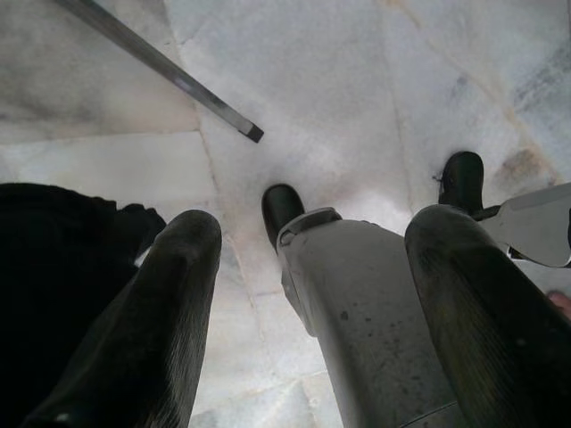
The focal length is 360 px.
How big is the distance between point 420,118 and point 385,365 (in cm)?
56.0

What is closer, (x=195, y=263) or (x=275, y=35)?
(x=195, y=263)

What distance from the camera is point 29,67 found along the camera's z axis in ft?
1.71

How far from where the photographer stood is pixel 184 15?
527 millimetres

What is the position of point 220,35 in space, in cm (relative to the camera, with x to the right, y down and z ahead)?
(-10.0, -27.5, 53.9)

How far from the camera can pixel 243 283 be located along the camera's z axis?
612 mm

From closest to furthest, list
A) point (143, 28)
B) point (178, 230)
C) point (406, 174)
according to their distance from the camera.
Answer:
point (178, 230)
point (143, 28)
point (406, 174)

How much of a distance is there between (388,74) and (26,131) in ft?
1.88

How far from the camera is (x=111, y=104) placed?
54.4cm

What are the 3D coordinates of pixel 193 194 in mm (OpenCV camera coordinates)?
(-152, -35, 580)

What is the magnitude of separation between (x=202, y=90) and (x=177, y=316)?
0.42m

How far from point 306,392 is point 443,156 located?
492mm

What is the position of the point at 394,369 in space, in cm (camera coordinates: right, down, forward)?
(3.2, 4.5, 10.5)

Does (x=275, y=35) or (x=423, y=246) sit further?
(x=275, y=35)

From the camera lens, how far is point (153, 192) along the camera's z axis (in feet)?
1.88

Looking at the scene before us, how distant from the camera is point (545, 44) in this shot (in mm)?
586

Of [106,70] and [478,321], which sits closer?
[478,321]

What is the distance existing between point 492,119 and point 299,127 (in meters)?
0.33

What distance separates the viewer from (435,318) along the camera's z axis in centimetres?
8.5

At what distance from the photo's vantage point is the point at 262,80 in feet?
1.83

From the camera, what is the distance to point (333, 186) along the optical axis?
0.60m

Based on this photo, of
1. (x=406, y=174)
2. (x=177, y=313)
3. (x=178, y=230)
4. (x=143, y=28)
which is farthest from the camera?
(x=406, y=174)

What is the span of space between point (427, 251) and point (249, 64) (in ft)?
1.75
